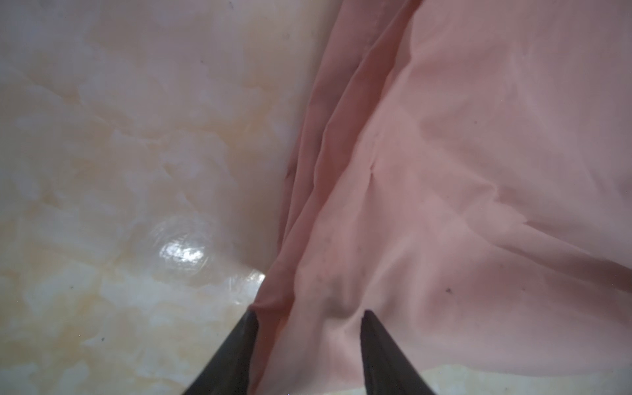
[request] Would you say the spot at [145, 296] lies more than 17 centimeters from where the camera is?
A) No B) Yes
[reply] A
[request] Could you estimate how far the spot at [120, 274] is from the camera?
A) 11.0 centimeters B) 16.6 centimeters
[reply] A
[request] Along the viewing direction, how far away is the spot at [171, 149]?
A) 17.5 centimeters B) 10.7 centimeters
[reply] B
[request] At what distance from the camera does the spot at [243, 44] appear?
A) 10.6 centimeters B) 15.0 centimeters
[reply] A
